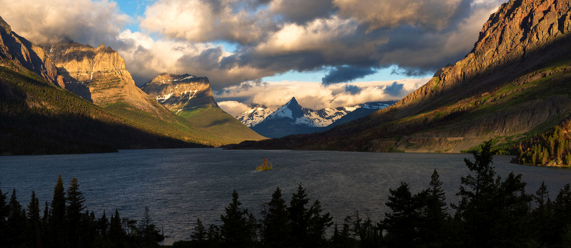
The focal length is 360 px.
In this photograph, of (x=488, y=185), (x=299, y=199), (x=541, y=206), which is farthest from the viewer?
(x=541, y=206)

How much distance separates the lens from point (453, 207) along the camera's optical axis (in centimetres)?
3538

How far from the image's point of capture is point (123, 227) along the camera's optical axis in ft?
249

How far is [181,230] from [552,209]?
66.1 meters

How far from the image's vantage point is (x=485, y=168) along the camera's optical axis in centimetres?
3453

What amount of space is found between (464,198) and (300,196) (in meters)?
17.3

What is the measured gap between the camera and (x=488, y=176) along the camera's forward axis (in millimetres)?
31812

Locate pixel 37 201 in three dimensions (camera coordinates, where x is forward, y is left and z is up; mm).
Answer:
(66375, 46290, -14524)

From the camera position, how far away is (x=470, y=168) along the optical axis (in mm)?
34312

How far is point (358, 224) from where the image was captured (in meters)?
63.8

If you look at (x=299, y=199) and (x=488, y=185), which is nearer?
(x=488, y=185)

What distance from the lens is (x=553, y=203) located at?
6178cm

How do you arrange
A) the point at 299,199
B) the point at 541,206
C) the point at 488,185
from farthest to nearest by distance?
the point at 541,206
the point at 299,199
the point at 488,185

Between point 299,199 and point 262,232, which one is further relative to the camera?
point 262,232

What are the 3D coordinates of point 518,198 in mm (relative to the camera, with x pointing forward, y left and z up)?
(31297, -20517, -6521)

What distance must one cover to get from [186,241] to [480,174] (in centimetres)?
5000

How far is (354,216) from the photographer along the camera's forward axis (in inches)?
3088

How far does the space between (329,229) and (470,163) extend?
4295 centimetres

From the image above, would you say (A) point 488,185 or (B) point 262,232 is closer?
(A) point 488,185

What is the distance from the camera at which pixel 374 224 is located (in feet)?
229

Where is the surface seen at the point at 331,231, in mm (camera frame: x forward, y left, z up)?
(69875, -9015, -21137)

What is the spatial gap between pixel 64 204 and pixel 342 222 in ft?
181

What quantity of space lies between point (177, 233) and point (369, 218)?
38981mm
